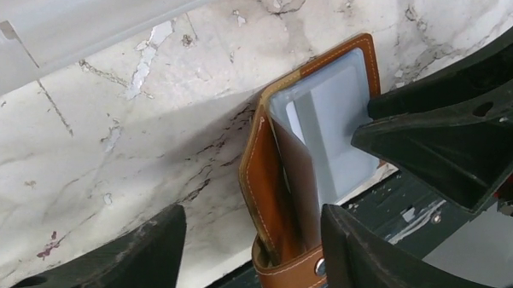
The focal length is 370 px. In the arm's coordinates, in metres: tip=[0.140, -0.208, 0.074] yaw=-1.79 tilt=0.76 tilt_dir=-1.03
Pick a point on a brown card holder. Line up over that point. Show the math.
Brown card holder: at (285, 263)
Spot straight below the gripper: (189, 164)
Offset right in the picture ≈ 0.014 m
Offset up in the picture ≈ -0.031 m
Picture right, in the arm's axes = (cos(yaw), sin(yaw)) = (cos(-1.79), sin(-1.79)) = (-0.217, -0.976)
Picture up, in the arm's axes = (-sin(yaw), cos(yaw)) = (0.976, -0.217)
Move = offset right × picture right + offset up × picture up = 0.014 × (-0.217, -0.976) + (-0.031) × (0.976, -0.217) = (-0.033, -0.007) m
Goal = tip + move = (0.140, -0.208) + (-0.033, -0.007) = (0.107, -0.215) m
Distance to move = √((-0.033)² + (-0.007)²) = 0.034 m
Already lined up (within 0.02 m)? 0.034 ≥ 0.02, so no
